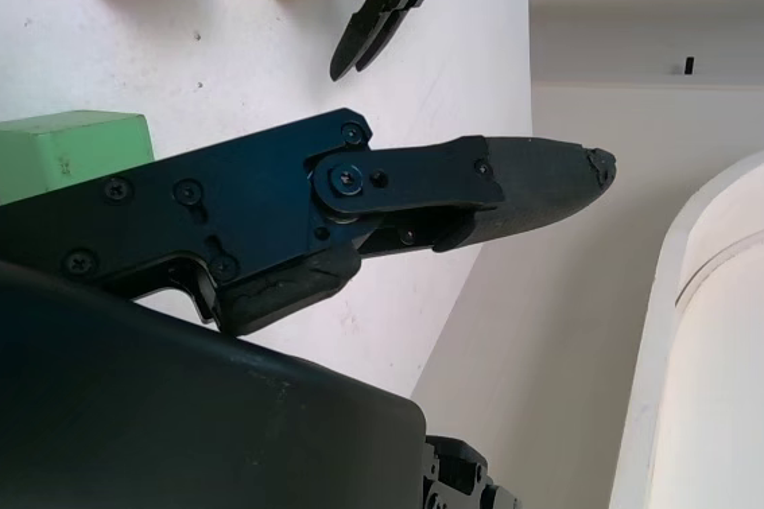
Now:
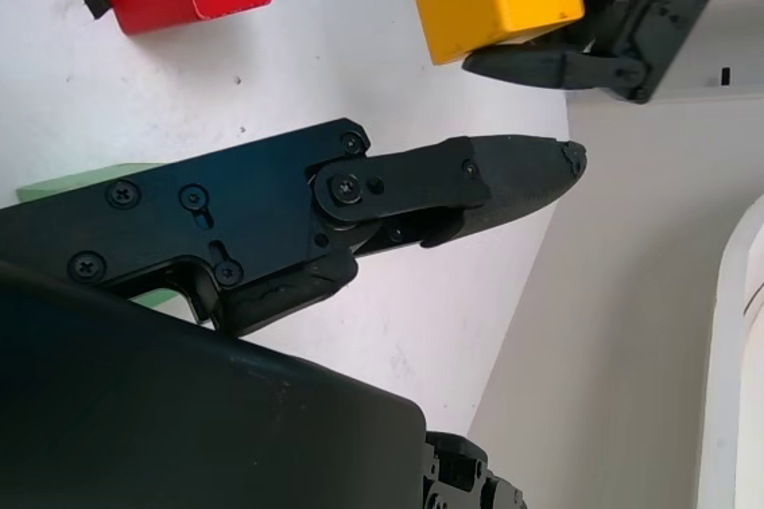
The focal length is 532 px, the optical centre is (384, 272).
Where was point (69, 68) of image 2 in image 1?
[26, 12]
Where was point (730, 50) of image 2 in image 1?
[696, 40]
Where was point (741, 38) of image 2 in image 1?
[707, 28]
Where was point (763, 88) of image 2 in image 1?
[721, 79]
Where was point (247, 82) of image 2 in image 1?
[206, 39]
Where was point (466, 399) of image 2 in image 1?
[413, 360]
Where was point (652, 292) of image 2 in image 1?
[600, 270]
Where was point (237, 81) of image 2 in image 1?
[197, 37]
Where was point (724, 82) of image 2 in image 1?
[687, 71]
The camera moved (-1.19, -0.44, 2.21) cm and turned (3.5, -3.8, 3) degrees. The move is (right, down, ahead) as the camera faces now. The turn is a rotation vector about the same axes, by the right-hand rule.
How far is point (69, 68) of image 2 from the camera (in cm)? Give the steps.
Match in image 1: (26, 12)
Lens distortion: small
With the camera's turn undone = (26, 12) rotated by (-3.5, 3.8, -3) degrees = (72, 77)
Disparity in y = 77 - 68 = 9 px, too small to triangulate
Depth by eye ≈ 21.3 cm
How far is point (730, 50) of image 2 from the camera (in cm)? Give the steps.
Match in image 1: (696, 40)
Lens distortion: small
With the camera's turn undone = (696, 40) rotated by (-3.5, 3.8, -3) degrees = (724, 52)
Disparity in x = 724 - 730 = -6 px, too small to triangulate
Depth by eye ≈ 184.0 cm
